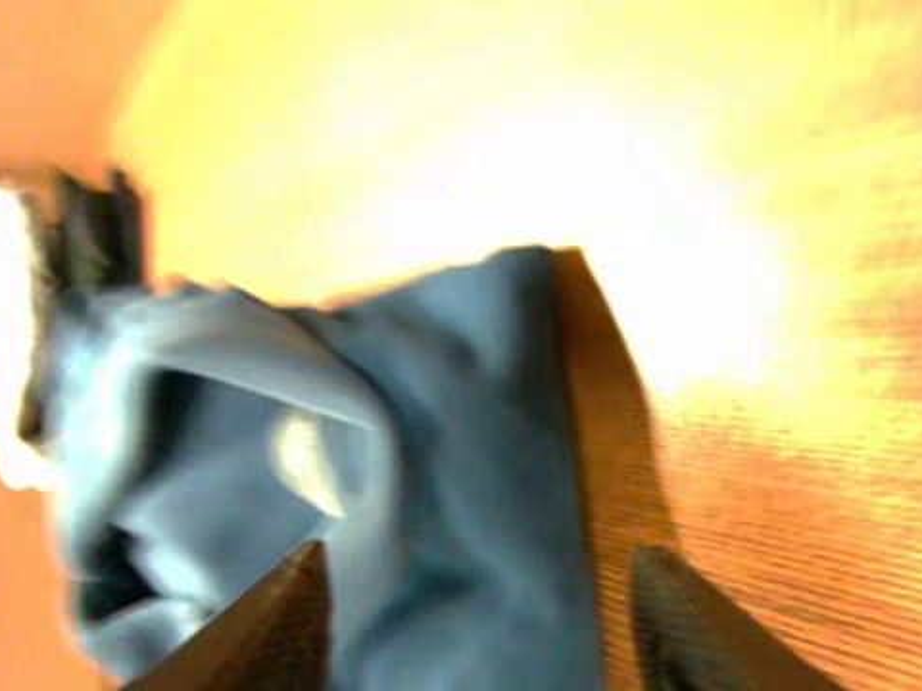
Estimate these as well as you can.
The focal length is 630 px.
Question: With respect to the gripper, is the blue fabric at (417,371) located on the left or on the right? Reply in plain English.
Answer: Relative to the end effector, the blue fabric falls on the left.

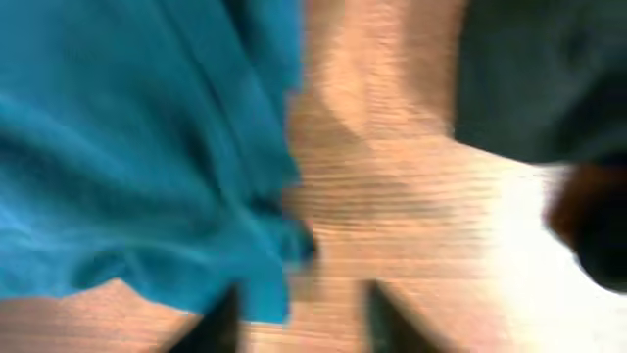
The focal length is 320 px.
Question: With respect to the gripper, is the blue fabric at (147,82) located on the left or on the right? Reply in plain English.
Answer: Relative to the end effector, the blue fabric falls on the left.

